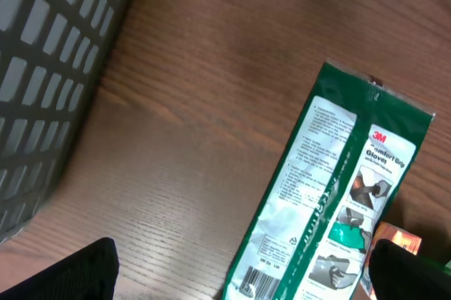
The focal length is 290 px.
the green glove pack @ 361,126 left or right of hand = Right
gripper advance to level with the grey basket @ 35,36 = 11 cm
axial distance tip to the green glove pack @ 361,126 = 22 cm
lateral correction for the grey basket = Left
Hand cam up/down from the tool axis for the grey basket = Up
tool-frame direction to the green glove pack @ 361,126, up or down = Down
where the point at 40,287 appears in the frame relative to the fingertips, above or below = Below
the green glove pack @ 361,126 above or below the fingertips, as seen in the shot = Above
